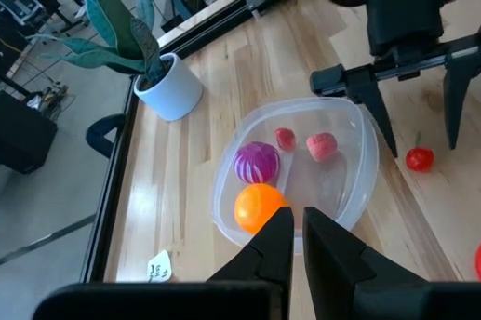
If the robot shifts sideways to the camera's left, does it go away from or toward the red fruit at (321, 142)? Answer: Away from.
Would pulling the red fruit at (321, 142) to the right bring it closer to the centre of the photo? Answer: No.
